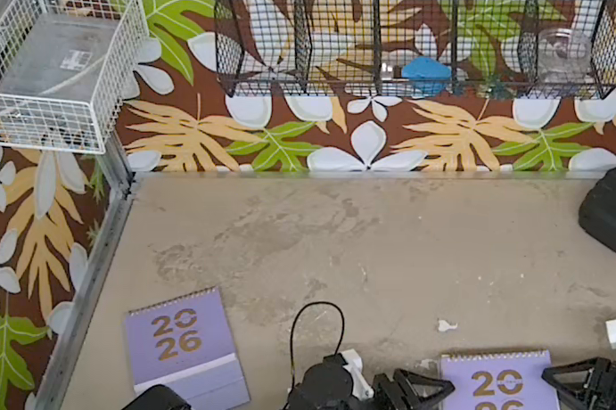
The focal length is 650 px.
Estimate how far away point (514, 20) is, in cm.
98.6
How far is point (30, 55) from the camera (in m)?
0.879
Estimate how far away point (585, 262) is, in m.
1.113
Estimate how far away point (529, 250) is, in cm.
113.4
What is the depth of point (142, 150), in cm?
122.9
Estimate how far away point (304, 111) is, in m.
1.165
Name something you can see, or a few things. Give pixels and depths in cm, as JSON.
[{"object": "black wire basket back", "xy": [336, 24], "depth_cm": 100.9}, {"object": "blue object in basket", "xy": [429, 78], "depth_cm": 94.5}]
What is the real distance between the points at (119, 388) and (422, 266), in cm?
50.4
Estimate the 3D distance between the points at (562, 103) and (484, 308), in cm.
39.0
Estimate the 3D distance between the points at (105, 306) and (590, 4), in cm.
88.7
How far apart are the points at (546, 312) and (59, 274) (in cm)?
79.6
